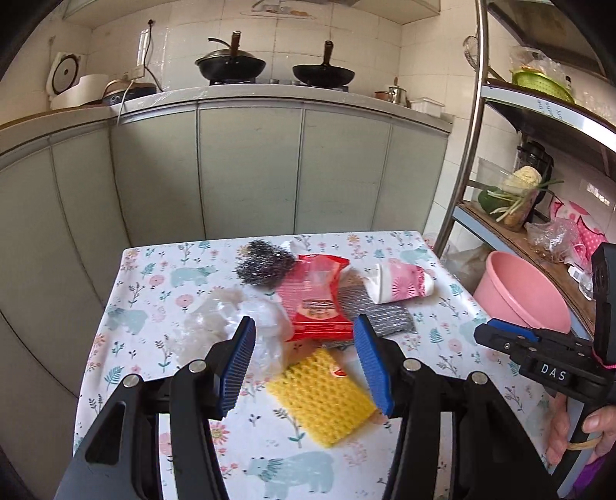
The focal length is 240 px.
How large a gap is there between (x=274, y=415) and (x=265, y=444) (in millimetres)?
27

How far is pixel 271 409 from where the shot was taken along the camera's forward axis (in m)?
0.168

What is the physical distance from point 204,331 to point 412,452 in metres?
0.183

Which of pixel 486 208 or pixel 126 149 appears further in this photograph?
pixel 126 149

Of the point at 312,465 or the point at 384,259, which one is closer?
the point at 312,465

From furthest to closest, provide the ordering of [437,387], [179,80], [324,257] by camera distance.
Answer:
[179,80] > [324,257] > [437,387]

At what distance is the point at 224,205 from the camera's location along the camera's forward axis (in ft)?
3.007

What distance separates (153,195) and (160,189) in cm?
4.2

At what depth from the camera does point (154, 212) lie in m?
0.836

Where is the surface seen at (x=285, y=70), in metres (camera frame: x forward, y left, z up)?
(1.063, 0.125, 1.131)

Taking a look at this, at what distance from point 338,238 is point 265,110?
0.661 m

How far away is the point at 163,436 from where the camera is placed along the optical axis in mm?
126

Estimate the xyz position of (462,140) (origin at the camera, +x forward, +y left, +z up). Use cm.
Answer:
(87.4, -77.5, 60.4)

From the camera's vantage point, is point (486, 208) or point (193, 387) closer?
point (193, 387)

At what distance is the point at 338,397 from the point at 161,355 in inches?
6.76

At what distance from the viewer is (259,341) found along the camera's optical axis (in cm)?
17.2

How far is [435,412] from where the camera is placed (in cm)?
5.1

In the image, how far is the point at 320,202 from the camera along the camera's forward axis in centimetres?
102.6

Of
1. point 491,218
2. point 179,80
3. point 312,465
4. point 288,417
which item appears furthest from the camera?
point 179,80

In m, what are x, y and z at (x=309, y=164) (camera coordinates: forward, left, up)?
(0.909, -0.012, 0.398)

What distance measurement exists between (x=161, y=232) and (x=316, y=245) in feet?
2.782

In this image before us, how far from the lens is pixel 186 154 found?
74.8cm

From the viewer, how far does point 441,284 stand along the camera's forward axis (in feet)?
1.069
